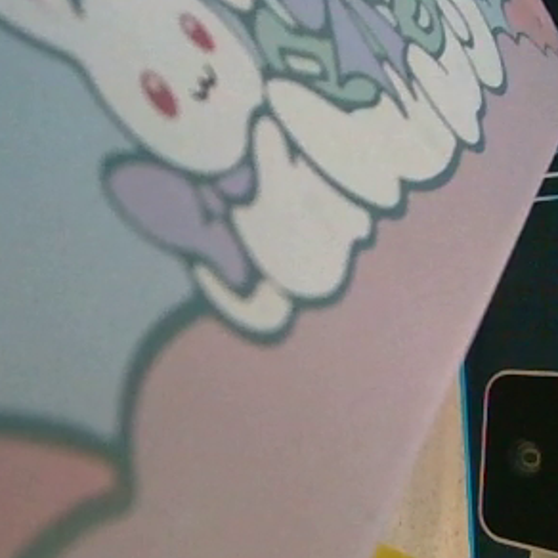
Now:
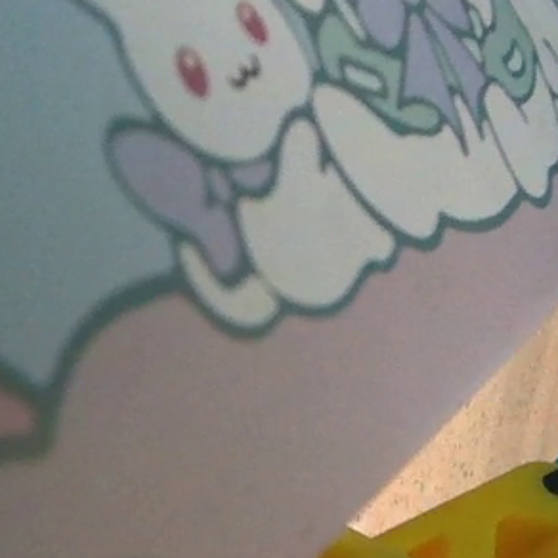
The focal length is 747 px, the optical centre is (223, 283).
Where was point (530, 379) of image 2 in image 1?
[427, 547]
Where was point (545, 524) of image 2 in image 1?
out of view
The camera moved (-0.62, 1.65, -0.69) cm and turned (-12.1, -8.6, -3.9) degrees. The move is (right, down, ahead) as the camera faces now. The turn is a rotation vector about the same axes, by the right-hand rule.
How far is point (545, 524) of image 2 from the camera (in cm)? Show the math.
Match in image 1: out of view, so can't triangulate
Estimated depth ~ 11.1 cm
